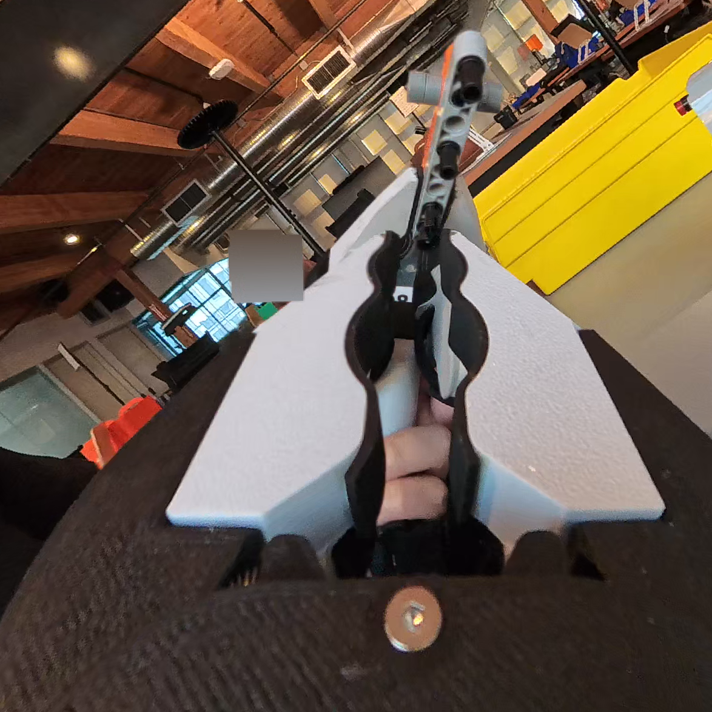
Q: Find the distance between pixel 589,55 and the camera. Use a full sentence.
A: The z-distance from the camera to pixel 589,55 is 365.6 centimetres.
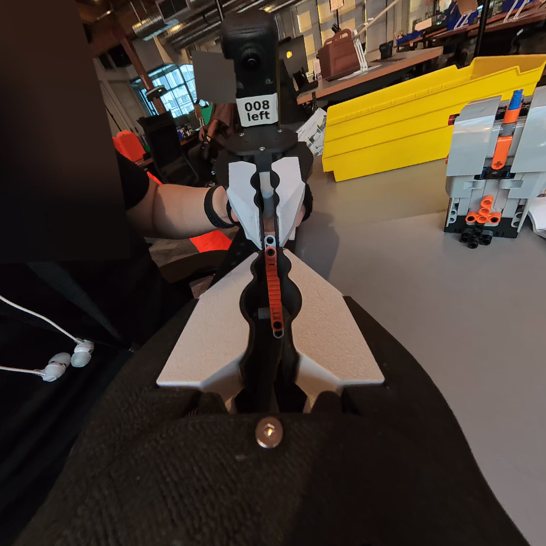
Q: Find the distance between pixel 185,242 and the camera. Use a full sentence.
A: The z-distance from the camera to pixel 185,242 is 219.0 centimetres.
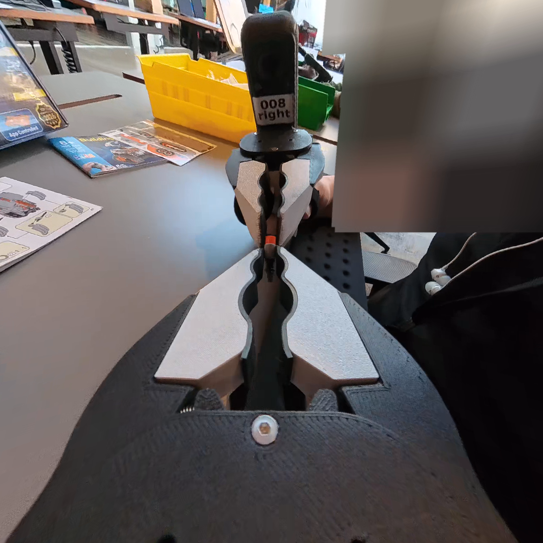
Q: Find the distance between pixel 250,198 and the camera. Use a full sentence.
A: The z-distance from the camera to pixel 250,198 is 17.6 centimetres.
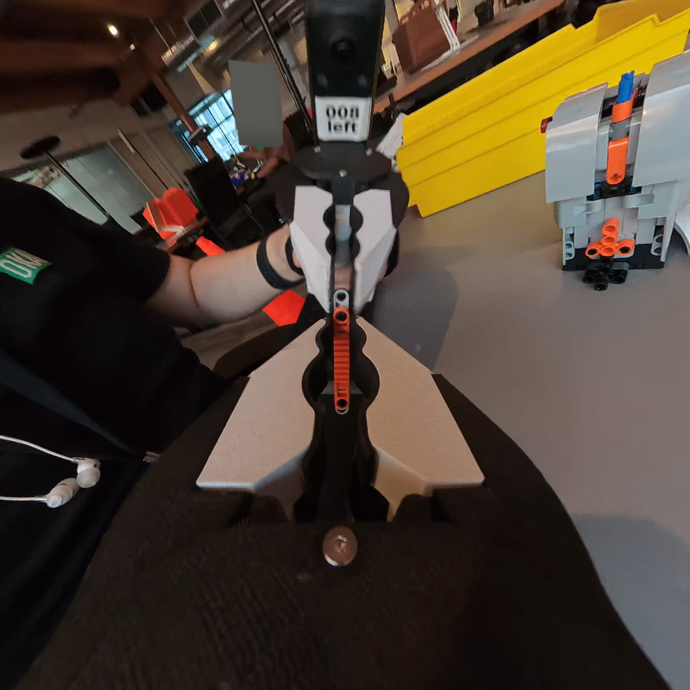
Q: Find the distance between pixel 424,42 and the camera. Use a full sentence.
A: The z-distance from the camera to pixel 424,42 is 198.4 centimetres.
